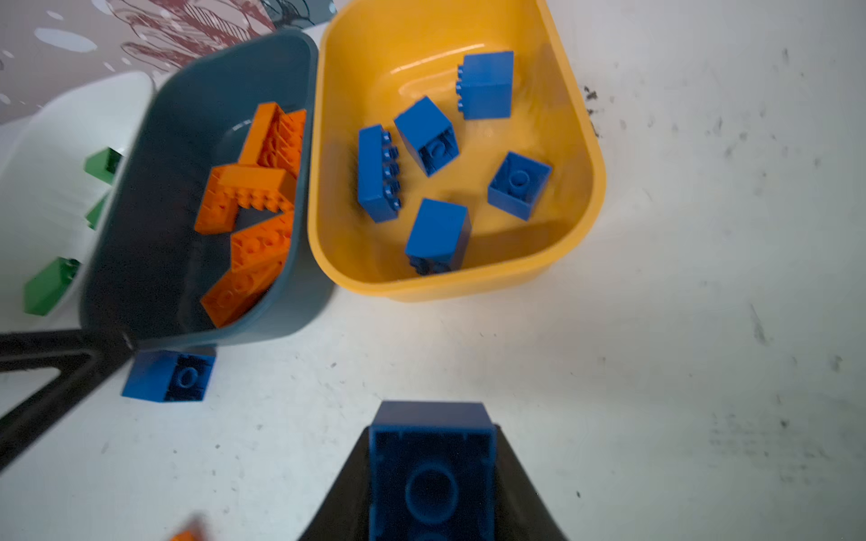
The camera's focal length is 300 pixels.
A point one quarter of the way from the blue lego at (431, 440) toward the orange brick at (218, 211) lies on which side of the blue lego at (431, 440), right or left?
left
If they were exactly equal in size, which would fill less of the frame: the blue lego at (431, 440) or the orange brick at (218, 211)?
the orange brick
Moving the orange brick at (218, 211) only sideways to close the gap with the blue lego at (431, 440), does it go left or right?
right
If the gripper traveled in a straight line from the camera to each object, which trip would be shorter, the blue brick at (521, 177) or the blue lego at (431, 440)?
the blue lego
